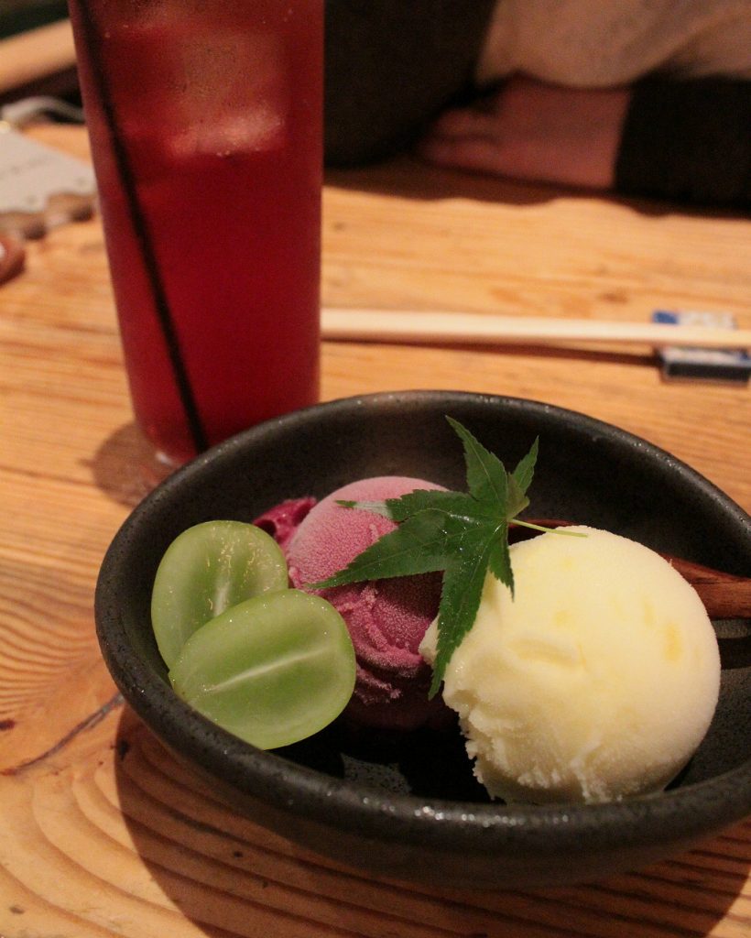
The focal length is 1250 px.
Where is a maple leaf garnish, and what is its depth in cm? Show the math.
Position in the image: (449, 540)
Edges: (430, 696), (536, 439)
Size in the image = √((536 − 430)² + (696 − 439)²) = 278 px
Real size ≈ 5.7 cm
Depth = focal length × real size ÷ size in the image = 1250 × 5.7 ÷ 278 = 25.6 cm
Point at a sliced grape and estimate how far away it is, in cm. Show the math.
Position in the image: (269, 668)
Edges: (173, 687), (353, 651)
Size in the image = √((353 − 173)² + (687 − 651)²) = 184 px
Real size ≈ 3.6 cm
Depth = focal length × real size ÷ size in the image = 1250 × 3.6 ÷ 184 = 24.5 cm
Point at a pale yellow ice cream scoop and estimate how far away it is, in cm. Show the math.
Position in the image: (583, 673)
Edges: (487, 789), (670, 567)
Size in the image = √((670 − 487)² + (789 − 567)²) = 288 px
Real size ≈ 5.6 cm
Depth = focal length × real size ÷ size in the image = 1250 × 5.6 ÷ 288 = 24.3 cm
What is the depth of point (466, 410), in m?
0.31
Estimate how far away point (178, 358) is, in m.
0.33
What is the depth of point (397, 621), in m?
0.27
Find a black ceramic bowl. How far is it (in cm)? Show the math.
Position in the image: (434, 771)
Edges: (111, 546), (748, 738)
Size in the image = √((748 − 111)² + (738 − 546)²) = 665 px
Real size ≈ 13.9 cm
Depth = focal length × real size ÷ size in the image = 1250 × 13.9 ÷ 665 = 26.1 cm
